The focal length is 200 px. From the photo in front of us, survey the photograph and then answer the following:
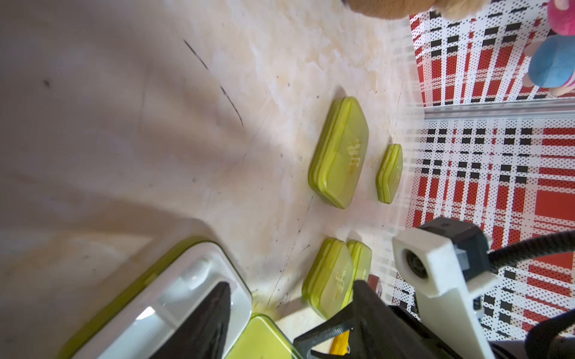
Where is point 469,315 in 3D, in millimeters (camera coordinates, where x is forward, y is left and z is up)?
(118, -106, -76)

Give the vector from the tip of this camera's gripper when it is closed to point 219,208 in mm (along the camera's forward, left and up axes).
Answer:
(23, 41, 33)

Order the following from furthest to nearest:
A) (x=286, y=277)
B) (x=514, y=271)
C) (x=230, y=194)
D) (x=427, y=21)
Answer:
(x=514, y=271)
(x=427, y=21)
(x=286, y=277)
(x=230, y=194)

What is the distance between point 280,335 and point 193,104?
0.17 meters

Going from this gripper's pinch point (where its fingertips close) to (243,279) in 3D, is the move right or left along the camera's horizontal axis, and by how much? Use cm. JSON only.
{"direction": "left", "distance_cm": 3.2}

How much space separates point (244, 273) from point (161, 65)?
0.405 feet

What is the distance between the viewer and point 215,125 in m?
0.11

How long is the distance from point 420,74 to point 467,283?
0.67 metres

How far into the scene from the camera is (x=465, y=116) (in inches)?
27.17

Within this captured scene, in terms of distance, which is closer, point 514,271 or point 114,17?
point 114,17

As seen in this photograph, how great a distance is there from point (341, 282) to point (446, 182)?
68.0 cm

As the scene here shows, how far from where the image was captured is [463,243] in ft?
0.39

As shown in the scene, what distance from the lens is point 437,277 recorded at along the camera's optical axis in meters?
0.12

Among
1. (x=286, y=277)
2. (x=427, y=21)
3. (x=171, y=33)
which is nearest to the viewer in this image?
(x=171, y=33)

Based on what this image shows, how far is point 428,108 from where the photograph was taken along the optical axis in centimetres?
72.8

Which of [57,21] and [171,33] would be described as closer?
[57,21]

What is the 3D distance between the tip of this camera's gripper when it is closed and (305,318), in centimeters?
15.5

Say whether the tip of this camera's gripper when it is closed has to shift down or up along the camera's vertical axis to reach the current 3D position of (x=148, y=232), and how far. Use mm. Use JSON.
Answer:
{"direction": "up", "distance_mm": 27}

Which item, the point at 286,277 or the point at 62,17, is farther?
the point at 286,277

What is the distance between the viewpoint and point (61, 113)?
0.07 metres

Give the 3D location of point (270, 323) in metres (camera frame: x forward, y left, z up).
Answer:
(0.155, 0.015, -0.106)

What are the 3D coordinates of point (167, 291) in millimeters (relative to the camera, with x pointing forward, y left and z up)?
(93, 56, -49)

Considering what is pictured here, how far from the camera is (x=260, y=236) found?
0.486ft

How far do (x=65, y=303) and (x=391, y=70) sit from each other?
43.3cm

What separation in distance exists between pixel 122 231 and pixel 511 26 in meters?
0.73

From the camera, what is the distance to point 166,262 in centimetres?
10.0

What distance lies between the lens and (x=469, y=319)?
11.8 centimetres
